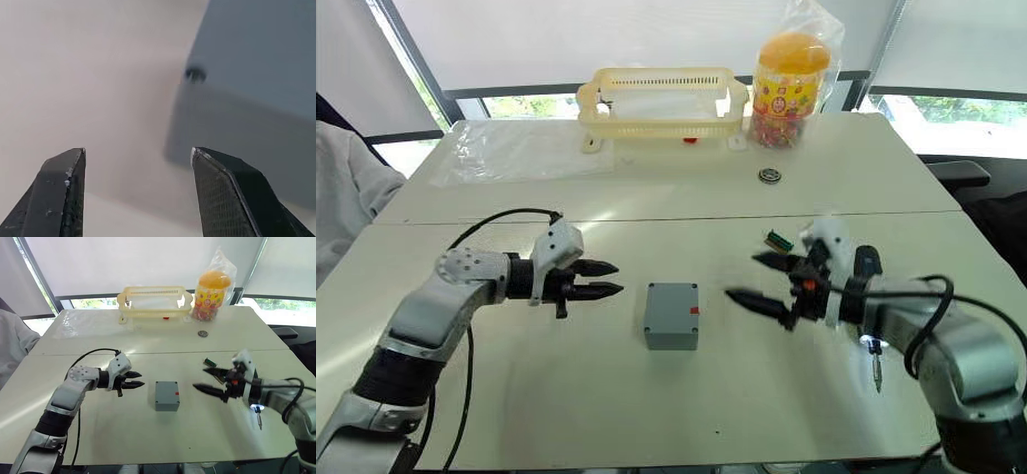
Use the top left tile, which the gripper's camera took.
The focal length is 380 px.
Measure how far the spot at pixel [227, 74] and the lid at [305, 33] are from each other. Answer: 4.3 centimeters.
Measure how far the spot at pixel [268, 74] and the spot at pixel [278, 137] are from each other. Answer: 2.4 centimeters.
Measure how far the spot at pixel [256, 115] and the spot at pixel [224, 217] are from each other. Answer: 7.0 centimeters.
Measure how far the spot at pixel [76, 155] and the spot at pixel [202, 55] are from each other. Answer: 7.9 centimeters.
